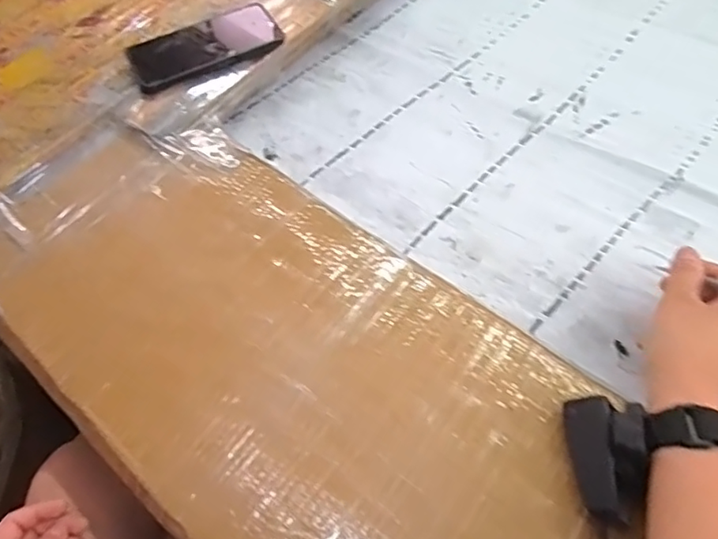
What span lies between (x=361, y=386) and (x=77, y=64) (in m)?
0.484

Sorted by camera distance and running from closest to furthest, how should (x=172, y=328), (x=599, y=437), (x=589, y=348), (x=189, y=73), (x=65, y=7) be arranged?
(x=599, y=437) < (x=172, y=328) < (x=589, y=348) < (x=189, y=73) < (x=65, y=7)

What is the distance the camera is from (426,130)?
60.7cm

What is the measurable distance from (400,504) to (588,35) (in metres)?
0.588

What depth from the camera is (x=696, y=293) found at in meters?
0.449

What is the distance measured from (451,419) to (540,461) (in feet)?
0.195

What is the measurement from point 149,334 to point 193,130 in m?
0.220

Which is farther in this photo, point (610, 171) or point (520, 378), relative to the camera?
point (610, 171)

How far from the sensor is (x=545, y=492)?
0.401m

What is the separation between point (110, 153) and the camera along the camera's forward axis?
1.712 ft

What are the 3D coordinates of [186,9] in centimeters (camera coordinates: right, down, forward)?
(-21.6, -32.6, 64.1)

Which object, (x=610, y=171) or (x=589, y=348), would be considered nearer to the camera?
(x=589, y=348)

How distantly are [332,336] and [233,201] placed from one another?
158 millimetres

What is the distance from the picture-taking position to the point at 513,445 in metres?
0.414

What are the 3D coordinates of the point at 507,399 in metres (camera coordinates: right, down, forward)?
(0.100, 0.088, 0.430)

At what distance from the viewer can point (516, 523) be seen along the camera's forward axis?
15.34 inches

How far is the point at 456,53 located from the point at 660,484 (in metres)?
0.499

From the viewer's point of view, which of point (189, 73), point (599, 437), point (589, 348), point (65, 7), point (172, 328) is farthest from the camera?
point (65, 7)

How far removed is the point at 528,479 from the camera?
0.404 metres

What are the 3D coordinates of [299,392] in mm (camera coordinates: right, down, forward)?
(-46, 88, 420)

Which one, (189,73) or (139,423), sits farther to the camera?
(189,73)

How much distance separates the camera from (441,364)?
0.440 metres

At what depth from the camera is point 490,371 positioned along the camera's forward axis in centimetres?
44.0
